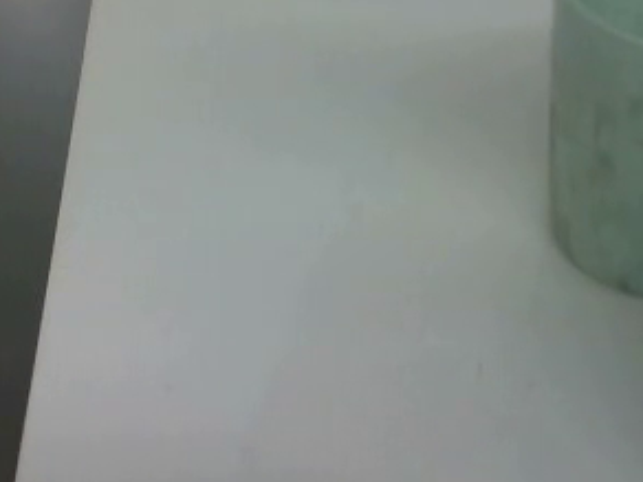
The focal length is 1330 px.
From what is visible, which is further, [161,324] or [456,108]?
[456,108]

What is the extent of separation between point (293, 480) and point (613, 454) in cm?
7.9

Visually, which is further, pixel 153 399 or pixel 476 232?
pixel 476 232

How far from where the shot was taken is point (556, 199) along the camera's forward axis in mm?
383

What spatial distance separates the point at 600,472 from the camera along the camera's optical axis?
32.8 centimetres

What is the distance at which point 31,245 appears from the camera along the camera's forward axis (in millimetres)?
767

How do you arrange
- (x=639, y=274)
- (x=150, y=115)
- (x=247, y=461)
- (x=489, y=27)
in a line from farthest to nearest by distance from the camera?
(x=489, y=27) > (x=150, y=115) > (x=639, y=274) > (x=247, y=461)

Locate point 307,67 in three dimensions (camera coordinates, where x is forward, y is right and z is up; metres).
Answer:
(0.470, -0.005, 0.062)

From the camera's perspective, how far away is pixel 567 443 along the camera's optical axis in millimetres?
335

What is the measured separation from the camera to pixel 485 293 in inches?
14.87

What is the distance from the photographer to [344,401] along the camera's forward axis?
1.127 ft

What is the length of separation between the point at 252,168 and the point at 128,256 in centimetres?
5.6

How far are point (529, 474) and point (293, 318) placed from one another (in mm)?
79

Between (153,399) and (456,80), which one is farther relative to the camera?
(456,80)

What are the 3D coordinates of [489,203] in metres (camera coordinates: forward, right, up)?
(0.411, 0.052, 0.012)

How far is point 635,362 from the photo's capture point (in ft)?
1.173

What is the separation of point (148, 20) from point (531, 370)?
218mm

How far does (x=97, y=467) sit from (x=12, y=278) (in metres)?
0.478

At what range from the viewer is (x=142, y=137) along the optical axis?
1.421 ft

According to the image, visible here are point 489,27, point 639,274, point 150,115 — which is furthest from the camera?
point 489,27

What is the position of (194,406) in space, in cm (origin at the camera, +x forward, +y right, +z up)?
(34.1, -3.2, -4.2)

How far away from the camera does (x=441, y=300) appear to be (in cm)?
37.5

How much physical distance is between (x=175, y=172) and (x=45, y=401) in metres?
0.103
